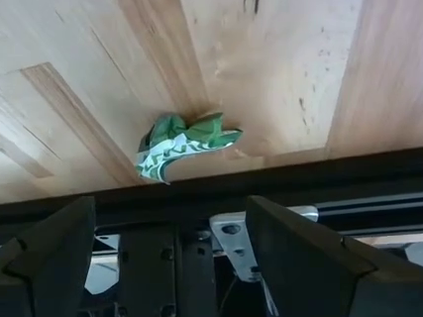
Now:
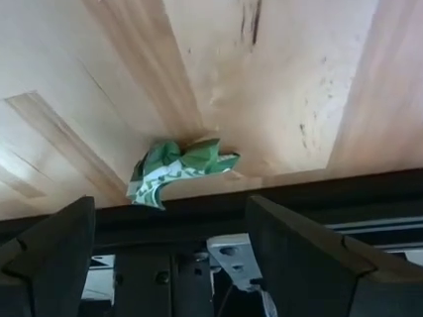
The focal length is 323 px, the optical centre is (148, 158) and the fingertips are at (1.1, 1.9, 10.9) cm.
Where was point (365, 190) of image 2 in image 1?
[363, 169]
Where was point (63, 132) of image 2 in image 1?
[75, 106]
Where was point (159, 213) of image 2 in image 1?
[164, 191]
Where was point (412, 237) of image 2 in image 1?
[412, 217]
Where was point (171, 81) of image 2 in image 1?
[178, 53]
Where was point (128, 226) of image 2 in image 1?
[132, 205]
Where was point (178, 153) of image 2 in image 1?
[183, 127]
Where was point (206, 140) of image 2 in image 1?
[210, 114]
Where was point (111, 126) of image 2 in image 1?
[120, 100]
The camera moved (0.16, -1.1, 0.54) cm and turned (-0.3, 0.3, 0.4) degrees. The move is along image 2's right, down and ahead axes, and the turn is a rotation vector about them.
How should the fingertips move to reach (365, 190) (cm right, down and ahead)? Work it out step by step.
In image 1: (363, 169)
Lens distortion: small
Corrected for the turn = (363, 169) rotated by (0.3, -0.3, -0.4) degrees = (361, 166)
Disparity in y = 166 - 190 = -24 px
Pixels from centre = 166 - 158 = 8 px
Depth = (focal length * move down - pixels from centre * move ahead) / disparity = (323 * (-1.1) - 8 * 0.54) / (-24) = (-355.3 - 4.32) / (-24) = -359.62 / (-24) = 15.0 cm
Right of the camera = (x - centre x) * depth / focal length = (365 - 148) * 15.0 / 323 = 10.1 cm
Down from the camera = (y - centre y) * depth / focal length = (190 - 158) * 15.0 / 323 = 1.5 cm
Offset = (right, down, depth) - fingertips = (10.1, 1.5, 15.0) - (1.1, 1.9, 10.9) = (9.0, -0.4, 4.1) cm
Between the fingers? no
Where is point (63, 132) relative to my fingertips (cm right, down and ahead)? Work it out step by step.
In image 1: (75, 106)
Lens distortion: small
Corrected for the turn = (75, 106) rotated by (0.3, -0.3, -0.4) degrees = (73, 105)
Disparity in y = 105 - 132 = -27 px
Pixels from centre = 105 - 158 = -53 px
Depth = (focal length * move down - pixels from centre * move ahead) / disparity = (323 * (-1.1) - (-53) * 0.54) / (-27) = (-355.3 - (-28.62)) / (-27) = -326.68 / (-27) = 12.1 cm
Right of the camera = (x - centre x) * depth / focal length = (63 - 148) * 12.1 / 323 = -3.2 cm
Down from the camera = (y - centre y) * depth / focal length = (132 - 158) * 12.1 / 323 = -1.0 cm
Offset = (right, down, depth) - fingertips = (-3.2, -1.0, 12.1) - (1.1, 1.9, 10.9) = (-4.3, -2.9, 1.2) cm
Between the fingers? no
